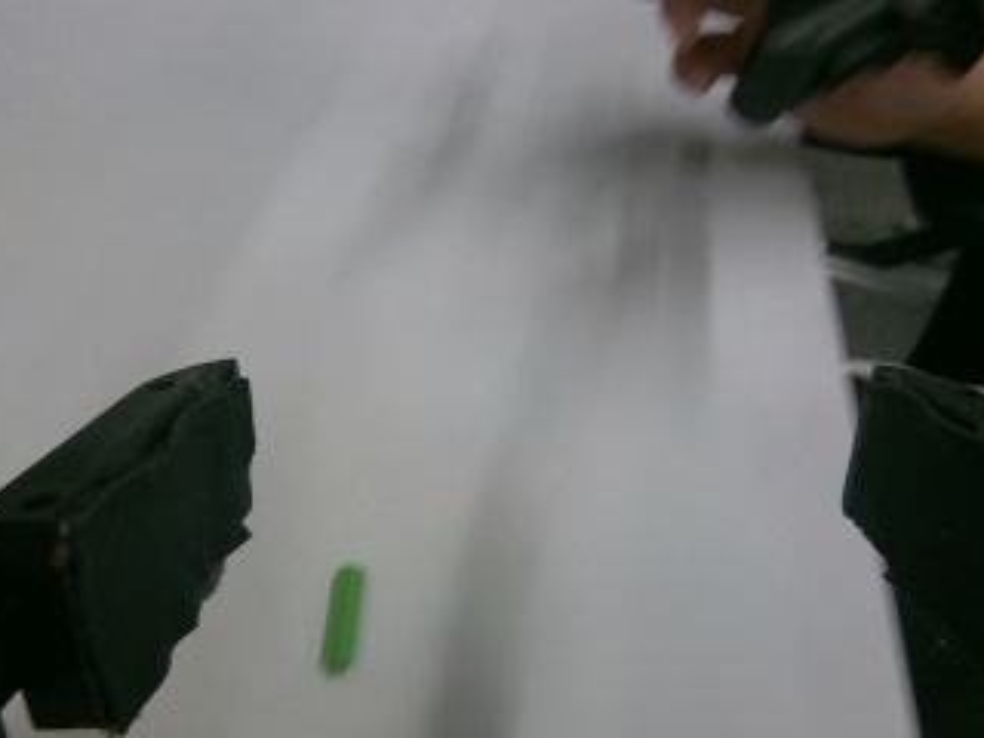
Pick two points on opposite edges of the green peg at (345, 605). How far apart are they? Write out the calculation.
True size ≈ 2.7 cm
Opposite edges: (334, 676), (353, 563)
Apparent size = √((353 - 334)² + (676 - 563)²) = 115 px
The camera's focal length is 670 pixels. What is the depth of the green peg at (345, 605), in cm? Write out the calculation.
Depth = focal length × true size / apparent size = 670 × 2.7 / 115 = 15.7 cm
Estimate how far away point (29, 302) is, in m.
0.207
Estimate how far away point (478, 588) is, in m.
0.180
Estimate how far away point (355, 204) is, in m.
0.258
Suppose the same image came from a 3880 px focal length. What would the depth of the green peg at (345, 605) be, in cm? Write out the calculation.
Depth = focal length × true size / apparent size = 3880 × 2.7 / 115 = 91.1 cm
